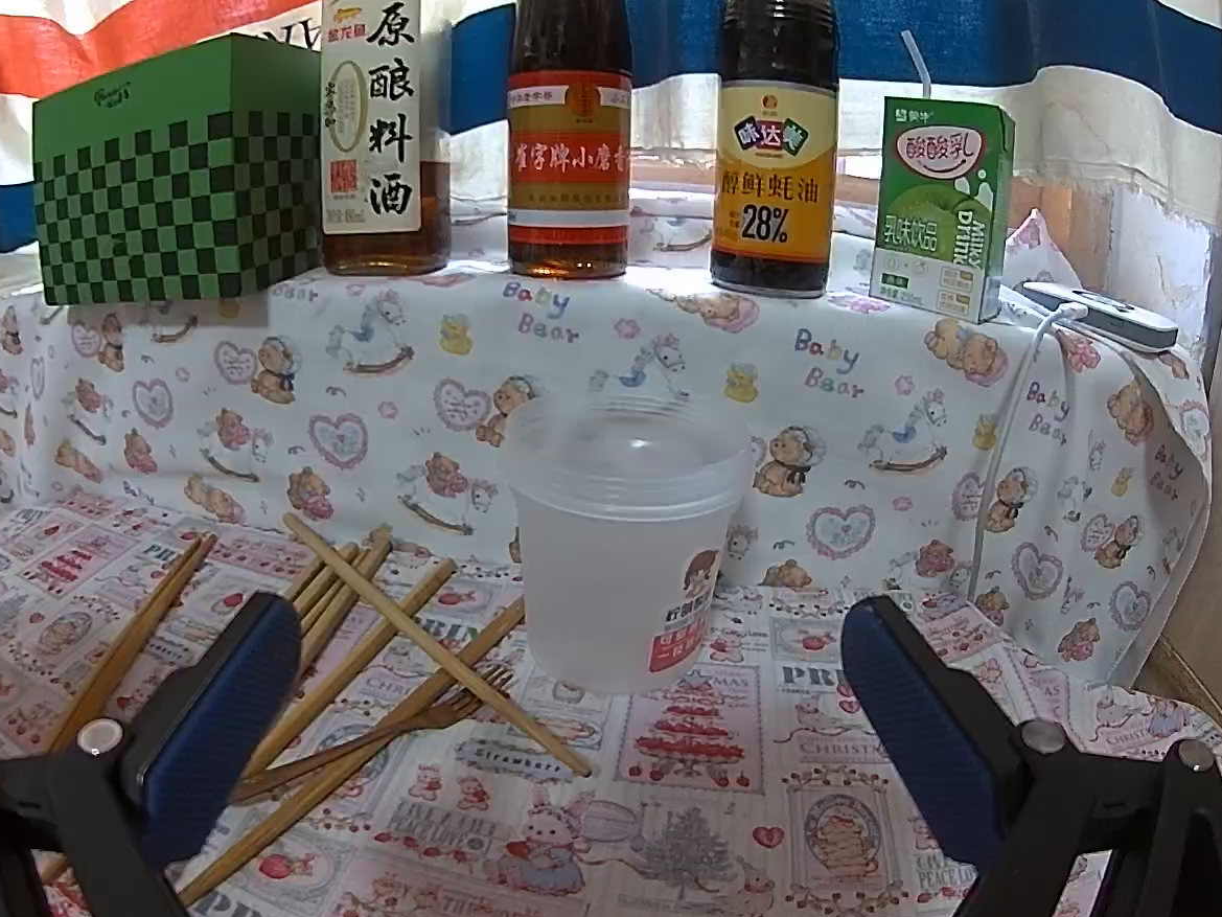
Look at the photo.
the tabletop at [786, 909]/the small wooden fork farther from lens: small wooden fork
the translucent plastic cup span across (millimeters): 76
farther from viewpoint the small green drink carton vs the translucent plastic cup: small green drink carton
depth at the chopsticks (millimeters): 253
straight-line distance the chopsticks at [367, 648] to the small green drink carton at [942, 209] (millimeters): 334
